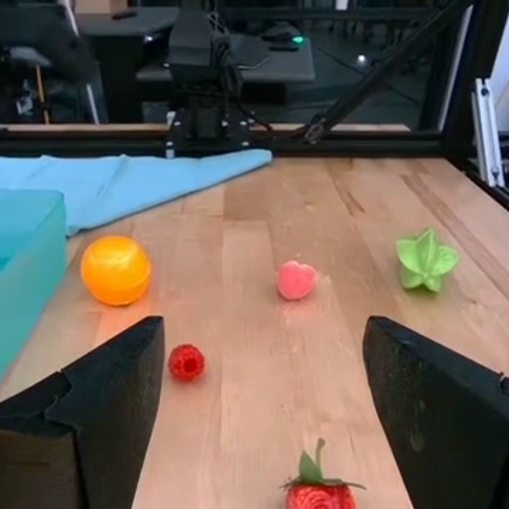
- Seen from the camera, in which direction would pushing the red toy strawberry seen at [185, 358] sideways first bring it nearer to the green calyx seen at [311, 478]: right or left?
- Right.
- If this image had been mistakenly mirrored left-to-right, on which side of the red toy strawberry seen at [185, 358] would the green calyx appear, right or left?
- Left.
